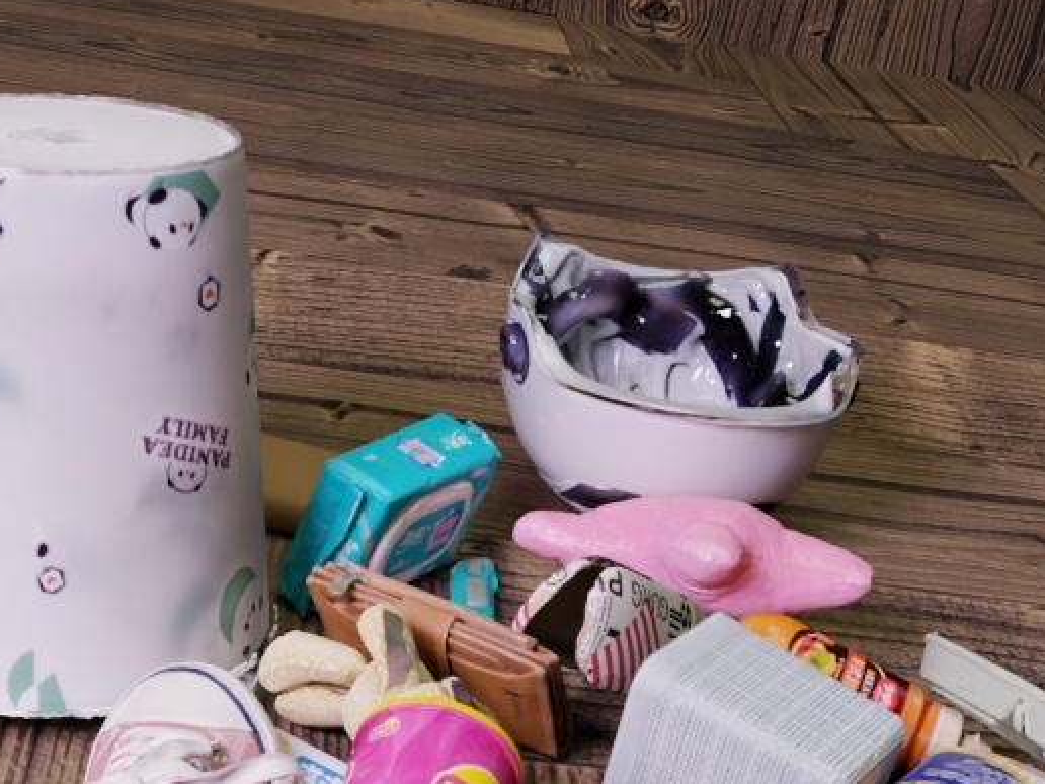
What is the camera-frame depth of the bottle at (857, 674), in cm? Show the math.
Opposite edges: (762, 613), (923, 759)
Physical span across the line of sight: about 11.5 cm
Apparent span = sqrt((923 - 762)^2 + (759 - 613)^2) = 217 px
Focal length: about 1860 px
Distance = focal length * physical span / apparent span = 1860 * 11.5 / 217 = 98.6 cm
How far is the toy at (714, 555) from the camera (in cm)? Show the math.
Opposite edges: (539, 510), (847, 606)
Physical span across the line of sight: about 18.6 cm
Apparent span = sqrt((847 - 539)^2 + (606 - 510)^2) = 323 px
Distance = focal length * physical span / apparent span = 1860 * 18.6 / 323 = 107.1 cm
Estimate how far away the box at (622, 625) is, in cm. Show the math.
Opposite edges: (514, 628), (707, 615)
Physical span across the line of sight: about 10.0 cm
Apparent span = sqrt((707 - 514)^2 + (628 - 615)^2) = 193 px
Distance = focal length * physical span / apparent span = 1860 * 10.0 / 193 = 96.4 cm
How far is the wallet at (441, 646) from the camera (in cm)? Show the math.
Opposite edges: (310, 572), (571, 720)
Physical span across the line of sight: about 14.8 cm
Apparent span = sqrt((571 - 310)^2 + (720 - 572)^2) = 300 px
Distance = focal length * physical span / apparent span = 1860 * 14.8 / 300 = 91.8 cm
